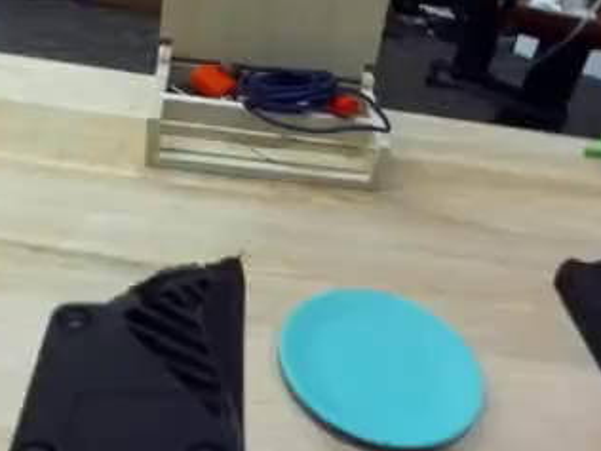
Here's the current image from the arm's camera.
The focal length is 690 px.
Tell me how far into the scene the wooden crate at (x=271, y=56) sits, measured from the camera. about 59.1cm
Compared with the spot at (x=309, y=383), is the spot at (x=202, y=37) closer to the camera? Reply YES or NO. NO
Say whether the turquoise plate at (x=381, y=372) is located less than 29cm from the camera that shot this. Reply YES or NO. NO
From the spot at (x=421, y=14), how far is the turquoise plate at (x=381, y=372)? about 328.8cm
Which one's nearer, the spot at (x=487, y=98) or the spot at (x=343, y=448)? the spot at (x=343, y=448)
Camera-to-spot at (x=52, y=250) range? about 42.7cm
